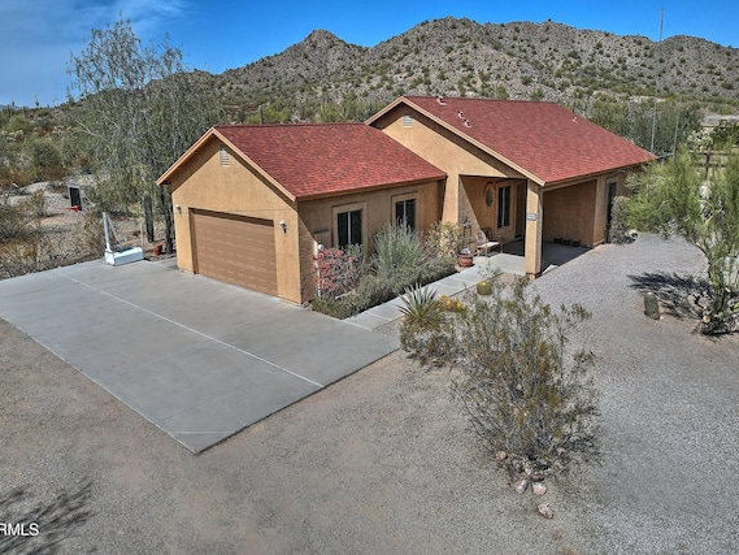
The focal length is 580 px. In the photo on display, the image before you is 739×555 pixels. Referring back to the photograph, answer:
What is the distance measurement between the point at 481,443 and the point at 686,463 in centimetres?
260

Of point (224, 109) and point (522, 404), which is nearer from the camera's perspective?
point (522, 404)

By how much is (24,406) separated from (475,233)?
13212 millimetres

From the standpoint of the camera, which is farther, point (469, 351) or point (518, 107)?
point (518, 107)

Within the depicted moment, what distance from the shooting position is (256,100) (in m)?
55.5

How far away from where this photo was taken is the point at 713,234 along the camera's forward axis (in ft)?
39.1

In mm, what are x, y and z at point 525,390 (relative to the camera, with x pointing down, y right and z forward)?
(1370, 1888, 7060)

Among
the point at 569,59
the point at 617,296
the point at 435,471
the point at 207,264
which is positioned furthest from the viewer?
the point at 569,59

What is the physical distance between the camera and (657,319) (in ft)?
42.3

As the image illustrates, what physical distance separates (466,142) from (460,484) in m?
11.9

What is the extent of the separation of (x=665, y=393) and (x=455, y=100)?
13376 millimetres

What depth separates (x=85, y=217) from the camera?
2392 cm

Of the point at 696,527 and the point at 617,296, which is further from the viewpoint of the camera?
the point at 617,296

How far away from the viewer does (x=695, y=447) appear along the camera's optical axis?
312 inches

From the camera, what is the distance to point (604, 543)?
616 centimetres

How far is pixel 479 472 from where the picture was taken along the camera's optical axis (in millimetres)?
7467

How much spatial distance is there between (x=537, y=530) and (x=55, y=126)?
2373 inches

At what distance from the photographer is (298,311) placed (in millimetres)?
14054

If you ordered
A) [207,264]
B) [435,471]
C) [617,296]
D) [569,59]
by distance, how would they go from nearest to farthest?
[435,471] → [617,296] → [207,264] → [569,59]

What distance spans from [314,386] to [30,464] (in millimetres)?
4313

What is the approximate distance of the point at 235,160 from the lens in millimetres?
15013

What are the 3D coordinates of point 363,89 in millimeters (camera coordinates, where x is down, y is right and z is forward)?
(-16885, -588, 52029)

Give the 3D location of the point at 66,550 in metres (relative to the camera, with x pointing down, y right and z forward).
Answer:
(2.95, -3.27, 6.22)
